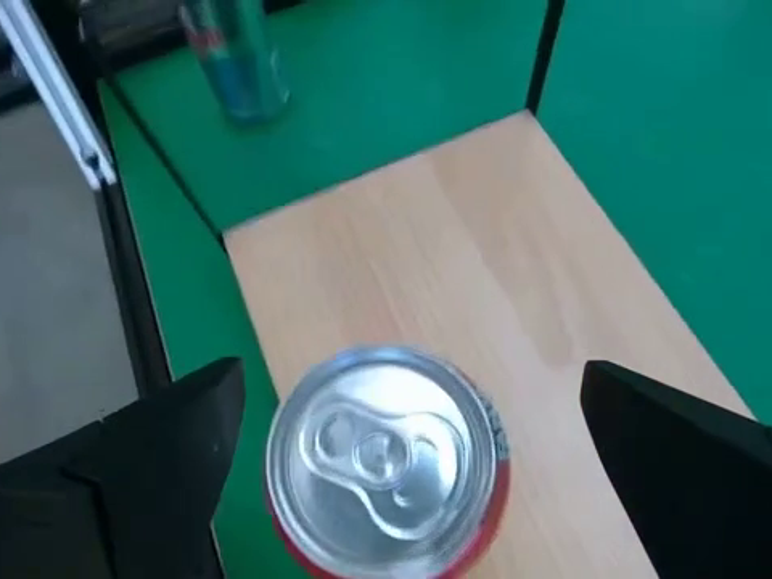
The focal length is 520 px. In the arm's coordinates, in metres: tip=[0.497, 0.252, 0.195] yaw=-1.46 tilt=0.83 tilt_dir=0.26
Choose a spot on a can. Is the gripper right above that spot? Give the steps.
Can: at (242, 39)
Going straight down, the gripper lands at: (417, 395)
Error right in the image: about -0.112 m
Error up in the image: about 0.275 m
Image right, in the arm's axes = (cos(yaw), sin(yaw)) = (cos(-1.46), sin(-1.46)) = (0.111, -0.994)
Image up, in the arm's axes = (-sin(yaw), cos(yaw)) = (0.994, 0.111)
Move = error right * image right + error up * image up = -0.112 * (0.111, -0.994) + 0.275 * (0.994, 0.111) = (0.261, 0.142) m
Goal = tip + move = (0.497, 0.252) + (0.261, 0.142) = (0.758, 0.394) m
Length of the move = sqrt(0.261^2 + 0.142^2) = 0.297 m
Lined up (within 0.02 m)? 0.297 >= 0.02, so no
